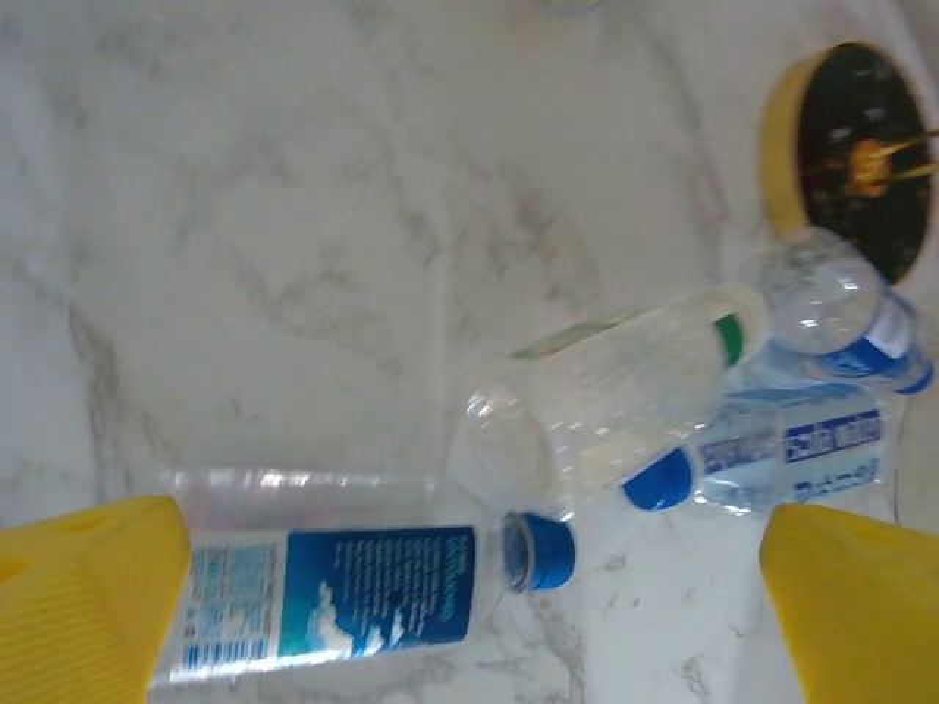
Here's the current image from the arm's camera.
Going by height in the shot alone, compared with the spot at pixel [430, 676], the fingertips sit higher.
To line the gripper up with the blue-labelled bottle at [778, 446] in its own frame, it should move 13.9 cm right and 9.5 cm down.
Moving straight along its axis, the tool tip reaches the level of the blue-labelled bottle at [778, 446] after 14.0 cm.
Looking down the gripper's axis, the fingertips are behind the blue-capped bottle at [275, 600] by 3.8 cm.
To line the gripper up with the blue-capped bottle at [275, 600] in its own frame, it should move 5.7 cm left and 7.0 cm down.
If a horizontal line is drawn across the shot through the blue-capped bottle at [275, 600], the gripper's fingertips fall above it.
